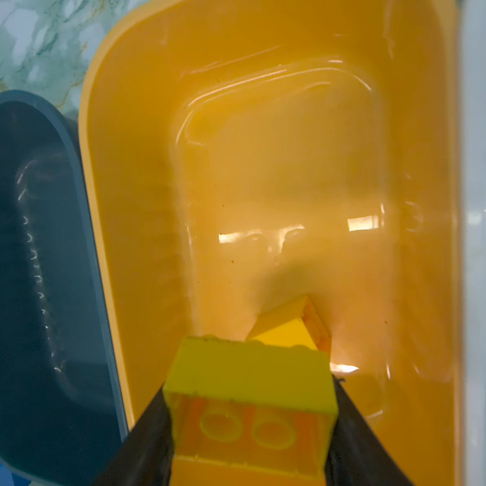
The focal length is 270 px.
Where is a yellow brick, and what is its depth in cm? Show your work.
Location: (250, 395)
Endpoints: (163, 390), (336, 418)
Span in pixels = sqrt((336 - 163)^2 + (418 - 390)^2) = 175 px
True span ≈ 4.7 cm
Distance from the camera = focal length * true span / span in pixels = 270 * 4.7 / 175 = 7.3 cm
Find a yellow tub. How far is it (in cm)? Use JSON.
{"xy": [267, 117], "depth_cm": 16.8}
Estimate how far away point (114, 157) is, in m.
0.149
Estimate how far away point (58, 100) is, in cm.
22.3
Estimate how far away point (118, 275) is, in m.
0.150
